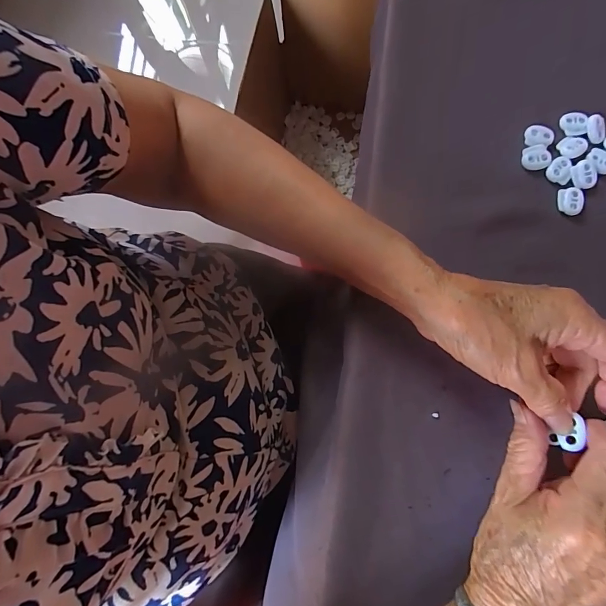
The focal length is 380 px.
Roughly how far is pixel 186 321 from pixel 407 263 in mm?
167

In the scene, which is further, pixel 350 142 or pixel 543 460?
pixel 350 142

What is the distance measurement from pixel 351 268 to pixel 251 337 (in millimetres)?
132

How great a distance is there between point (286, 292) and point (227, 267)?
9.4cm

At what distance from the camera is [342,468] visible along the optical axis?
28.2cm

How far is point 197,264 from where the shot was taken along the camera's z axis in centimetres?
34.8

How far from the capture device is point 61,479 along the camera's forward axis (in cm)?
18.7

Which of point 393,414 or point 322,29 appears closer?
point 393,414

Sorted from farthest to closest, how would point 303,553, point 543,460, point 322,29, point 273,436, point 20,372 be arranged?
point 322,29
point 273,436
point 303,553
point 543,460
point 20,372

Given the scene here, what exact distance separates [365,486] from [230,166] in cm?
24.2

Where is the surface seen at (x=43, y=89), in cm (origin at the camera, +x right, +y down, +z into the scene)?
(-11.9, -10.0, 18.2)

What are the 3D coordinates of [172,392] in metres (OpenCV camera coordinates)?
(-0.083, 0.058, 0.261)

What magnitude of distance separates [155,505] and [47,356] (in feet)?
0.41

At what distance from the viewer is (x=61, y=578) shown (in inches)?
7.76

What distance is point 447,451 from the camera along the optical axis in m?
0.27

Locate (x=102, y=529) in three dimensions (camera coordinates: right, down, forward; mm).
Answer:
(-97, 111, 203)

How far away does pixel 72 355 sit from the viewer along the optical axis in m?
0.19

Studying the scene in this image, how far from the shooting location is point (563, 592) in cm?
18.7

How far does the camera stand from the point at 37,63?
0.18m

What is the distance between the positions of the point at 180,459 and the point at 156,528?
44 millimetres

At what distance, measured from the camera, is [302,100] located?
2.878 feet

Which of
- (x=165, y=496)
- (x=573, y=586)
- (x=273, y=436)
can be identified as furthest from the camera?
(x=273, y=436)

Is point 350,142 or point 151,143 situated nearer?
point 151,143
